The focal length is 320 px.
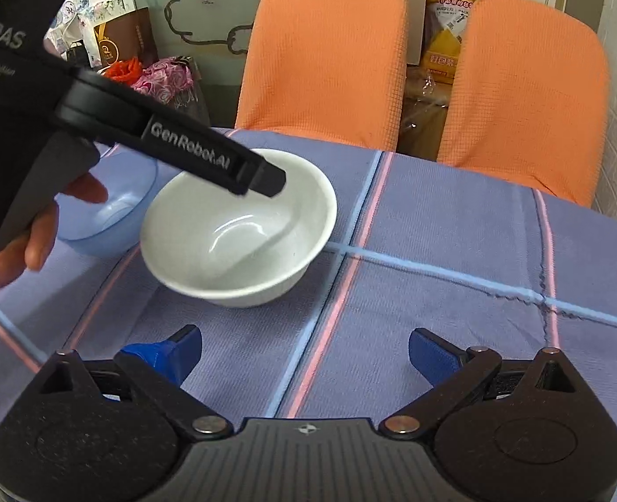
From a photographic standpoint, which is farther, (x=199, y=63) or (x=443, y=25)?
(x=199, y=63)

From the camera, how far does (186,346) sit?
114 mm

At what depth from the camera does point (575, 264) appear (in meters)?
0.194

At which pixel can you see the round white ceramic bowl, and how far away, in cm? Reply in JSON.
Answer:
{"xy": [239, 230], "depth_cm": 22.3}

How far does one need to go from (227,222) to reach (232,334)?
79mm

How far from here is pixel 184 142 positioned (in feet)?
0.359

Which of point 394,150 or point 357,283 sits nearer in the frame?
point 357,283

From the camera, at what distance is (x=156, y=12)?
1.092 m

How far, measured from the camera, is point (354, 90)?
1.961ft

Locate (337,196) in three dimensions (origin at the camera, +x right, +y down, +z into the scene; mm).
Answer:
(22, -42, 249)

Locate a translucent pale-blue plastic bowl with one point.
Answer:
[107, 208]

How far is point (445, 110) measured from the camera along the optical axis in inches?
30.28

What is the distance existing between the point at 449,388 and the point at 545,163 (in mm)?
706

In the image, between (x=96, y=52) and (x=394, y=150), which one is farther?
(x=96, y=52)

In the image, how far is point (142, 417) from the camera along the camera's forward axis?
0.053m

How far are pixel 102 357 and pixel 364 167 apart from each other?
0.810ft

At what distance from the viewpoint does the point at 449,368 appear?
96 millimetres

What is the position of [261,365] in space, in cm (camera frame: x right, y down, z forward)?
(-2.6, 6.3, 17.3)

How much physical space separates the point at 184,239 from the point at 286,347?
0.309 ft
